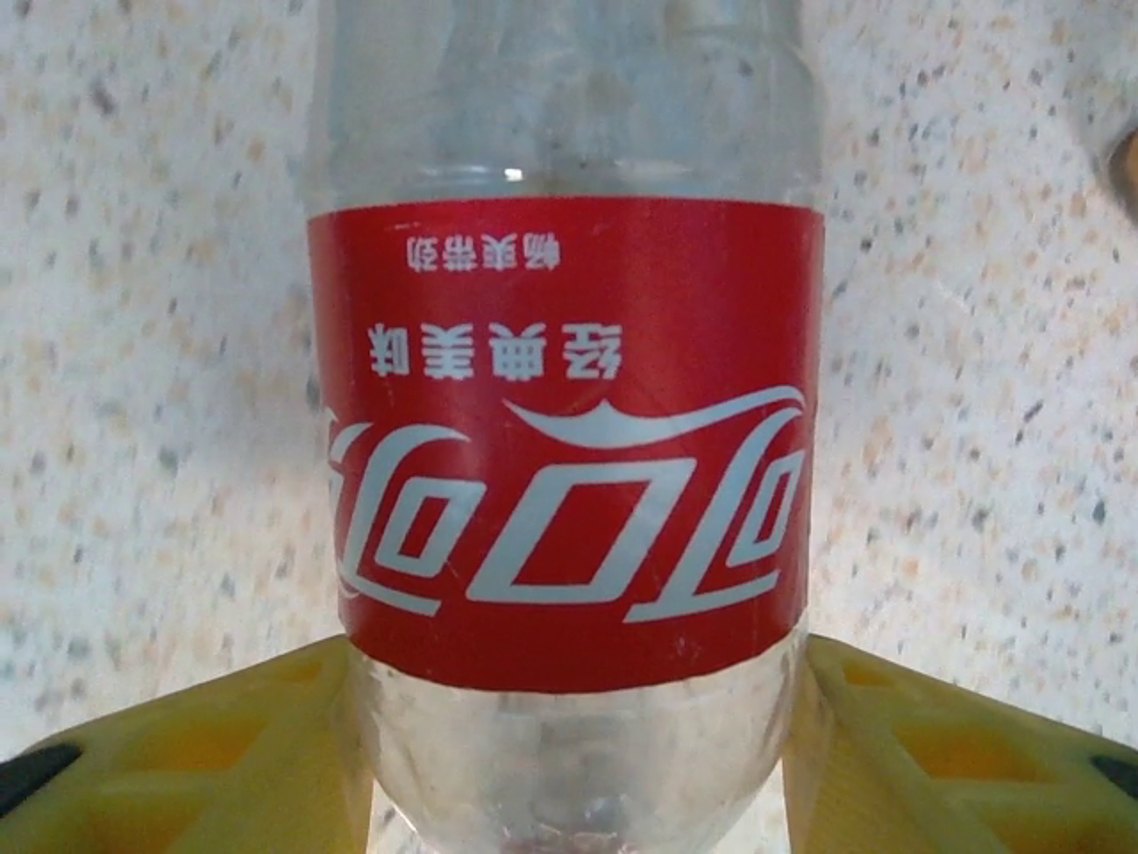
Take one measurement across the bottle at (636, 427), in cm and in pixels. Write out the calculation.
Physical span ~ 5.2 cm
Edges: (331, 427), (811, 427)
Apparent span = 811 - 331 = 480 px
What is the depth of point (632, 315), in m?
0.063
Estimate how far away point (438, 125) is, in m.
0.065
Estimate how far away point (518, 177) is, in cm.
6.4
